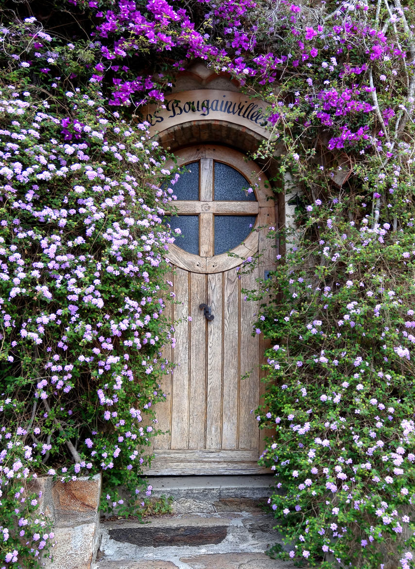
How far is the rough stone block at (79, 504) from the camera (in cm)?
212.7
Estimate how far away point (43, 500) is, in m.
1.991
